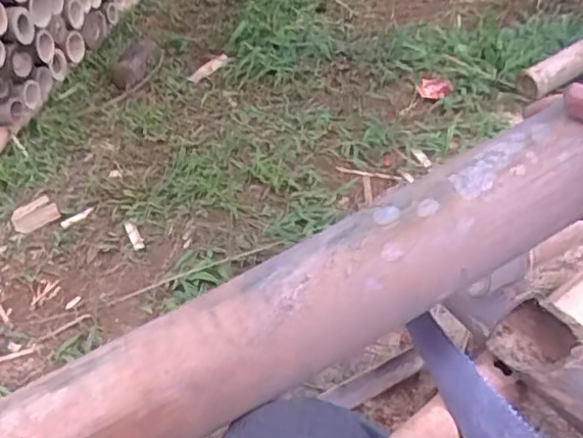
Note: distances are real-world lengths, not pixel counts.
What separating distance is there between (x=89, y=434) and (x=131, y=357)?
50 mm

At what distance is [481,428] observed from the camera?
29.19 inches

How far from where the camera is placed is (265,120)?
55.44 inches

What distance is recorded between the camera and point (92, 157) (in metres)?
1.326

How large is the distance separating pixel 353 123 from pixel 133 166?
1.599ft

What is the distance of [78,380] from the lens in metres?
0.385

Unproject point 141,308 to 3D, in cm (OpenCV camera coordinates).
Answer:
(-23.5, 14.1, 97.2)

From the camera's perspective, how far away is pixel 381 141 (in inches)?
52.24

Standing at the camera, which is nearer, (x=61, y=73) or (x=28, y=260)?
(x=28, y=260)

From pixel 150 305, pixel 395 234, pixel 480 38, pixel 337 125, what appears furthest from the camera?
pixel 480 38

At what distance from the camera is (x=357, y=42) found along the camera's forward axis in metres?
1.689

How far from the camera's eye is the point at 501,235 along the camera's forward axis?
44.1 centimetres

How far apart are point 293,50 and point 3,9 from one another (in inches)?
27.39

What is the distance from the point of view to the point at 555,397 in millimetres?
719

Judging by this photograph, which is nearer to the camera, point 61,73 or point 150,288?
point 150,288

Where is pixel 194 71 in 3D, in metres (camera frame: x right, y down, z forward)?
(-0.250, -0.378, 1.601)

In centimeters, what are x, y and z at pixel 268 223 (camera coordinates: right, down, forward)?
(-4.3, 0.7, 114.2)

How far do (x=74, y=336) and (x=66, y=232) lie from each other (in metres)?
0.271

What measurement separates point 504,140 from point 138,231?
0.799 meters

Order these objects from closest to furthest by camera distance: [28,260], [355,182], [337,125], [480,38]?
[28,260] < [355,182] < [337,125] < [480,38]

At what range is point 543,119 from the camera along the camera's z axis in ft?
1.565

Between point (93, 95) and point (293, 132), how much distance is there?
529 mm

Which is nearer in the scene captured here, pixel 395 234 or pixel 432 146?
pixel 395 234
